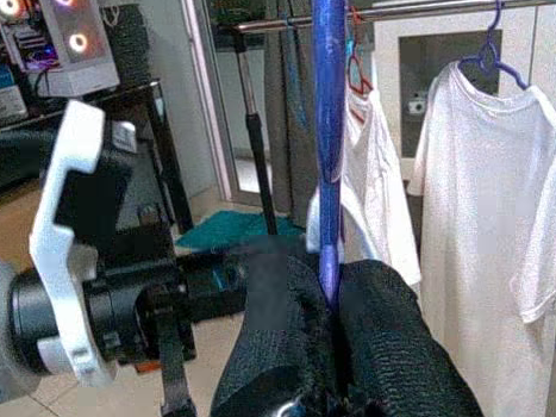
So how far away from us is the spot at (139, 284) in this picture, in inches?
Approximately 8.0in

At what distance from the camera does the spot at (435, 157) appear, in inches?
Approximately 31.5in

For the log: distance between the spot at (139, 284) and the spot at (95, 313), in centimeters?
Approximately 2.1cm

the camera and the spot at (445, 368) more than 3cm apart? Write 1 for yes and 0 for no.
1

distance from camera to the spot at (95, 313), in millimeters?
Approximately 198mm

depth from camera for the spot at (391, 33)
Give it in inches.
Approximately 43.0in

